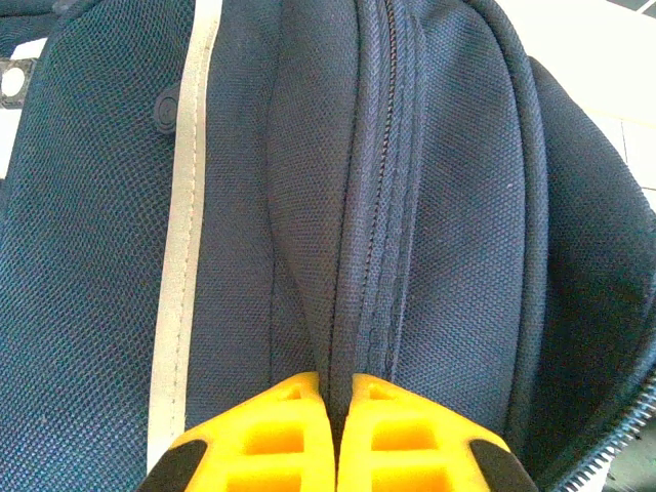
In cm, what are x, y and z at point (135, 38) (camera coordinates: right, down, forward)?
(-6.1, -6.7, 12.8)

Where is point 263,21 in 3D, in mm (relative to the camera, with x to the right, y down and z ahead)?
(-18, -64, 114)

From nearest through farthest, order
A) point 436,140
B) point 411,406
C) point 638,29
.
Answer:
point 411,406 → point 436,140 → point 638,29

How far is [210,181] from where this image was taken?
0.12 metres

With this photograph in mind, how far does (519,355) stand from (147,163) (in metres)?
0.12

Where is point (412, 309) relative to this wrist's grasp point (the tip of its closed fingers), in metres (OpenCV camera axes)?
(0.019, -0.020, 0.000)

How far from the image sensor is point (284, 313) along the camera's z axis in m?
0.11

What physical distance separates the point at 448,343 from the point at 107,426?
0.307ft

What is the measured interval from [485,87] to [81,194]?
121mm

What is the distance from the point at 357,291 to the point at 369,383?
0.02 meters

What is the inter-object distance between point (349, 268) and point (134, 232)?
0.233ft

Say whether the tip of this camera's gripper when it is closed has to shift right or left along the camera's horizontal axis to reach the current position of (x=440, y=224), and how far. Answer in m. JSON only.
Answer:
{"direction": "right", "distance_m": 0.027}

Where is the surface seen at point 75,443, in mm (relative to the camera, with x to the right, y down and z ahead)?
(-68, 53, 109)

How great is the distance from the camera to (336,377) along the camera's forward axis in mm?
82

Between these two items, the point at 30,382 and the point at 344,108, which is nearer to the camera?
the point at 344,108

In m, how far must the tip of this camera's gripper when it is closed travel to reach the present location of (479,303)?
0.04

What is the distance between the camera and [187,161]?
0.378ft

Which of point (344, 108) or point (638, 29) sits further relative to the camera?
point (638, 29)

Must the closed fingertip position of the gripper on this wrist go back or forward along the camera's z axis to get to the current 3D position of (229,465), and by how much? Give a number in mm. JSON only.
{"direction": "back", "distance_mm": 36}

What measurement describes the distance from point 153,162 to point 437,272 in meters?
0.09

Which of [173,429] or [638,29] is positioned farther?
[638,29]

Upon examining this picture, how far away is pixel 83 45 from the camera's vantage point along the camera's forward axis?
0.13 meters

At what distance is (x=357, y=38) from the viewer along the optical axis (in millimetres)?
87

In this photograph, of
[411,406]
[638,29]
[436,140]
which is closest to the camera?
[411,406]

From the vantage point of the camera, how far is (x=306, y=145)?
90 millimetres

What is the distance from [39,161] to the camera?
0.13 m

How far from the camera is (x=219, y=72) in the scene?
0.12m
